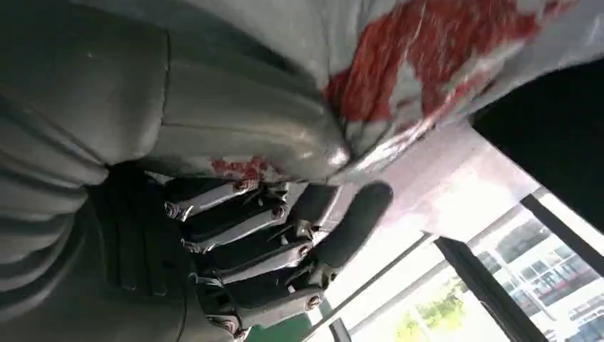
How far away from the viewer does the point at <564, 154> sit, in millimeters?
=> 208 mm.
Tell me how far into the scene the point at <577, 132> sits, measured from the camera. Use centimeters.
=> 20.5 cm.
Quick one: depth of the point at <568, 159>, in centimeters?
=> 20.6 cm.
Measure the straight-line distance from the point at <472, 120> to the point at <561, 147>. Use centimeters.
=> 6.5 cm.
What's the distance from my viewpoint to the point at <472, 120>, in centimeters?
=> 25.8 cm.
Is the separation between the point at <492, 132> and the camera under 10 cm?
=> Nope.
